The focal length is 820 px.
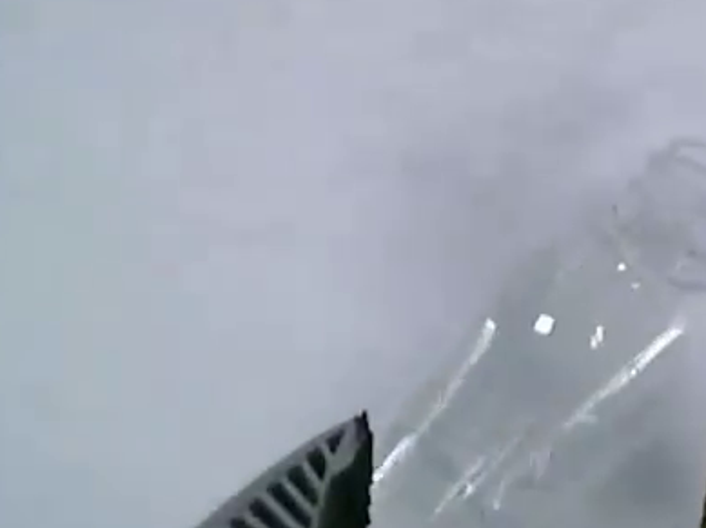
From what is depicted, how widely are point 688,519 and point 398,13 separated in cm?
12.7

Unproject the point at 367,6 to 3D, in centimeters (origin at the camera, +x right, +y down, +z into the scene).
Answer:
(0.3, -4.7, 15.6)

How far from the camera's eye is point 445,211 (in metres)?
0.170

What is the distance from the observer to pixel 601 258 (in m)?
0.157

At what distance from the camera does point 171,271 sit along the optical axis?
22.4 centimetres

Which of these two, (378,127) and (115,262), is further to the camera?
(115,262)

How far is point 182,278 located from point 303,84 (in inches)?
2.92

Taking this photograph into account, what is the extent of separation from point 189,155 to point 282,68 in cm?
3.8

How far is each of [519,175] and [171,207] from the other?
94 mm

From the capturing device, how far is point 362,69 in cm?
16.3

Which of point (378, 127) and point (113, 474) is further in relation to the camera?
point (113, 474)

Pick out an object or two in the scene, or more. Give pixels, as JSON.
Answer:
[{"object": "clear bottle", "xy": [559, 374]}]

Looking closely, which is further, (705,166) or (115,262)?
(115,262)

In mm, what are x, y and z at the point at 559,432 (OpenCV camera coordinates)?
(48, 39, 185)

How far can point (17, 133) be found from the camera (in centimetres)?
22.5

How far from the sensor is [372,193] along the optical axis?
0.177 metres

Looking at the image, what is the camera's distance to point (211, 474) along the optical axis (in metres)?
0.266

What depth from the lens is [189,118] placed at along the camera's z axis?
0.193 metres
